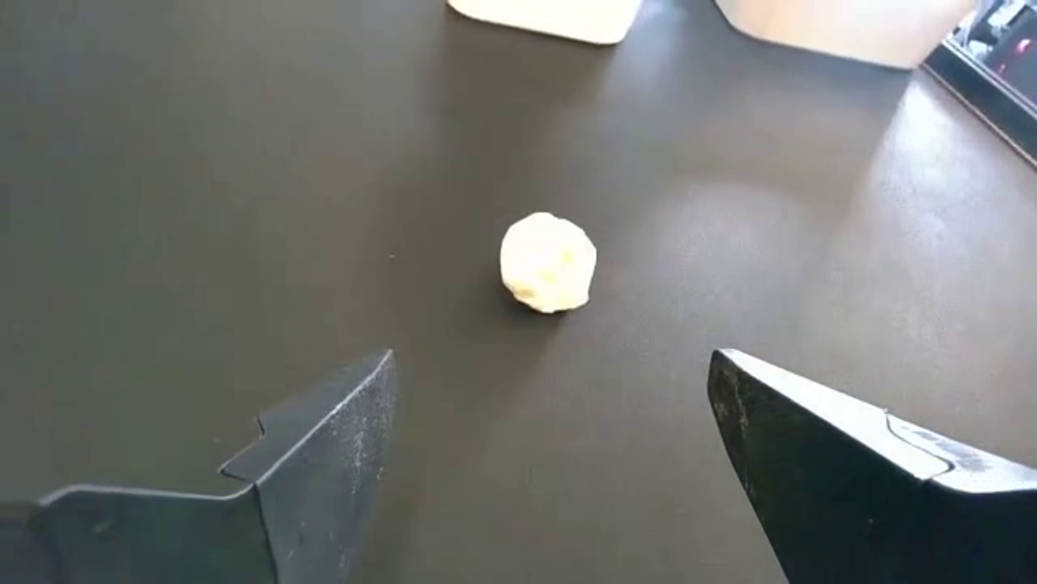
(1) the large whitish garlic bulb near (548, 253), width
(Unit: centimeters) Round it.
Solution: Around 3 centimeters
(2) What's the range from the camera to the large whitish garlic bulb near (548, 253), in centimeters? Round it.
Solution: Around 17 centimeters
